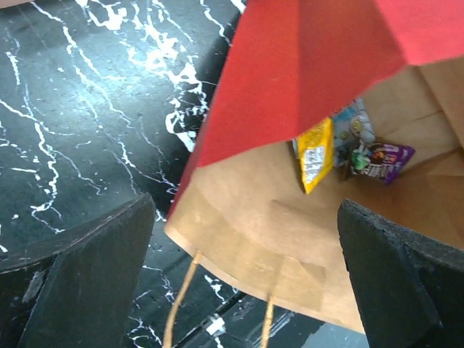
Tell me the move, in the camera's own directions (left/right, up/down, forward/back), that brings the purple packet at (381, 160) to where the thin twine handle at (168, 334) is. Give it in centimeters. left 24.6 centimetres, down 18.7 centimetres, back 4.5 centimetres
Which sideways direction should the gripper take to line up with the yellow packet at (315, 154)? right
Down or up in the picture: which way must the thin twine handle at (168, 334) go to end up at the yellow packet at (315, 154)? up
